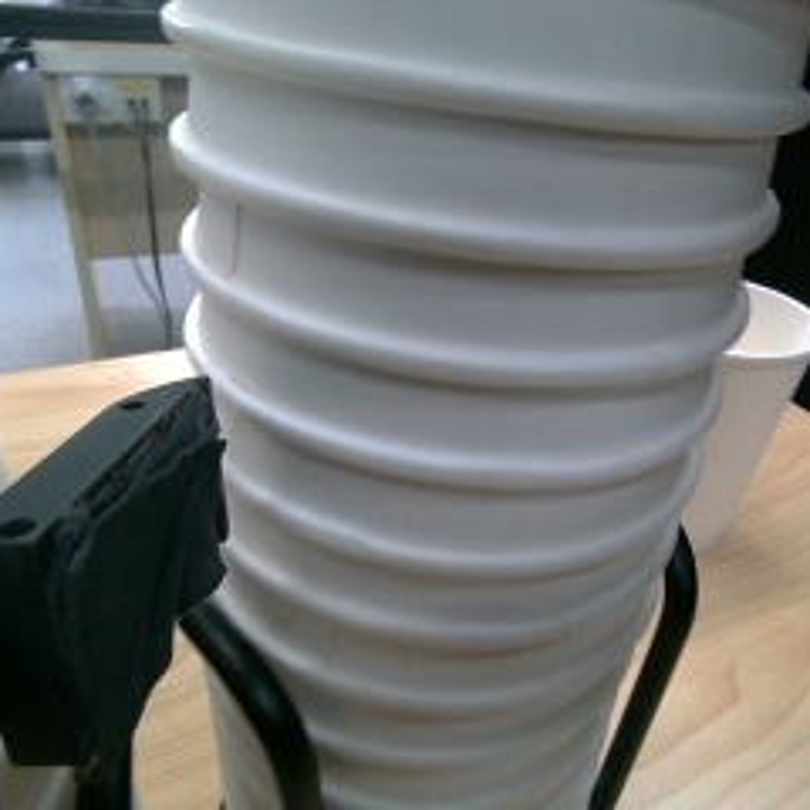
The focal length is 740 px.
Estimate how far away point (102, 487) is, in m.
0.071
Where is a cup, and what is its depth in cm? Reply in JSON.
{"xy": [767, 362], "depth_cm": 27.0}
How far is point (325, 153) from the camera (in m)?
0.077
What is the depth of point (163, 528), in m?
0.079
